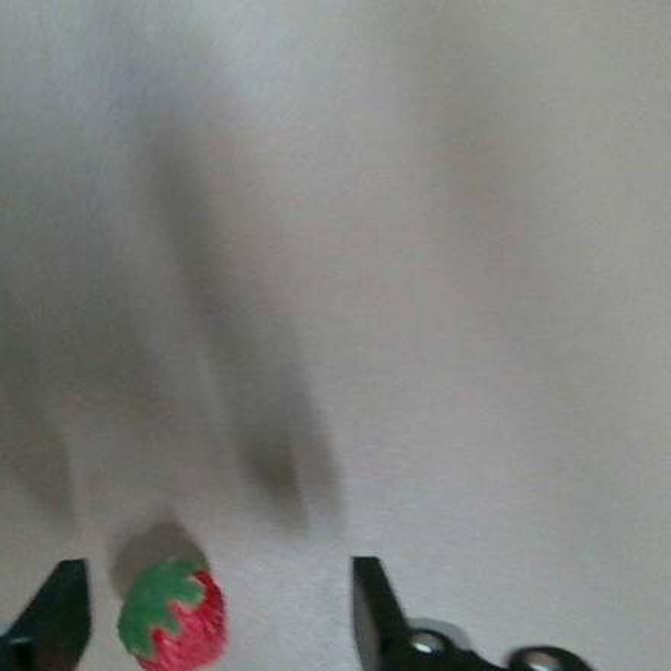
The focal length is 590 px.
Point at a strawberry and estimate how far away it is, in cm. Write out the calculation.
Position in the image: (173, 613)
Endpoints: (148, 569), (198, 669)
Apparent size = √((198 - 148)² + (669 - 569)²) = 112 px
Real size ≈ 3.2 cm
Distance from the camera = focal length · real size / apparent size = 590 · 3.2 / 112 = 16.9 cm
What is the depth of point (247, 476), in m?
0.191
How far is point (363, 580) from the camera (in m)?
0.142
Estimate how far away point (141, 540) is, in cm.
18.6
